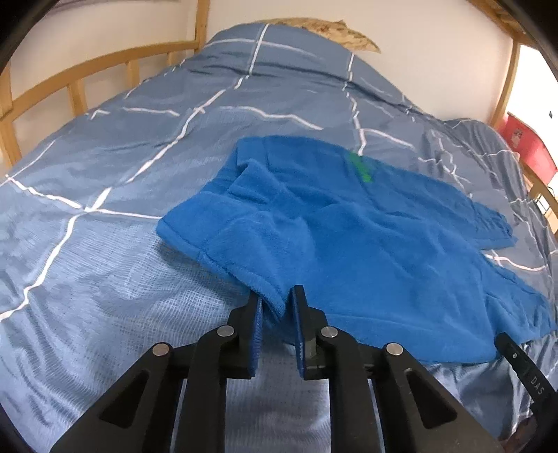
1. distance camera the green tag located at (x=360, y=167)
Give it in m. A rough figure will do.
Looks like 0.29 meters.
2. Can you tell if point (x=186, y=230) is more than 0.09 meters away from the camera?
Yes
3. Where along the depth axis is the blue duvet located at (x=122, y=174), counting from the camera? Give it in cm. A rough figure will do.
23 centimeters from the camera.
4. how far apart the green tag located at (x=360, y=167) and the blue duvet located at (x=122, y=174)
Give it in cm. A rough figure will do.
Just about 34 centimeters.
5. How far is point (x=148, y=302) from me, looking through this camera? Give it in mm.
Point (x=148, y=302) sits about 119 millimeters away.
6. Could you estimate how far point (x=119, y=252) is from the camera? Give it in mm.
Around 139 millimeters.
